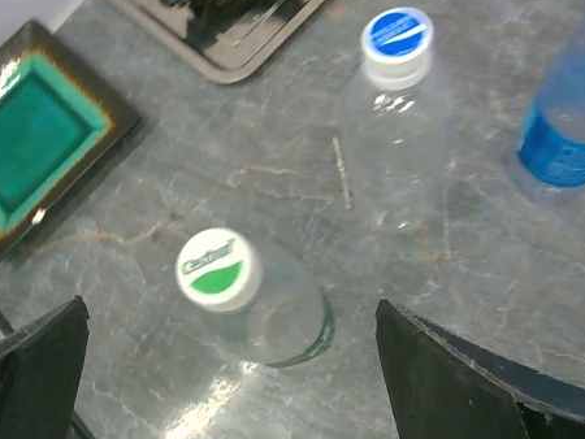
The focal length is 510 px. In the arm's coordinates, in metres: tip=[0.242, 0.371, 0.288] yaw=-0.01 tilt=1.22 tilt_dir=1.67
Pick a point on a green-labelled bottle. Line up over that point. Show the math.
Green-labelled bottle: pixel (247, 298)
Where the gripper would land: (327, 381)
Gap right in the image ≈ -0.008 m
Gap up in the image ≈ 0.018 m
Image right, in the arm's axes = (cos(yaw), sin(yaw)) = (cos(-0.01), sin(-0.01)) = (1.000, -0.010)
Image up, in the arm's axes = (-sin(yaw), cos(yaw)) = (0.010, 1.000)
Move = gap right × image right + gap up × image up = -0.008 × (1.000, -0.010) + 0.018 × (0.010, 1.000) = (-0.008, 0.018) m
Target = tip + move = (0.242, 0.371) + (-0.008, 0.018) = (0.234, 0.389) m
Distance to move = √((-0.008)² + 0.018²) = 0.01970 m
Already lined up (within 0.02 m)? 0.01970 < 0.02, so yes
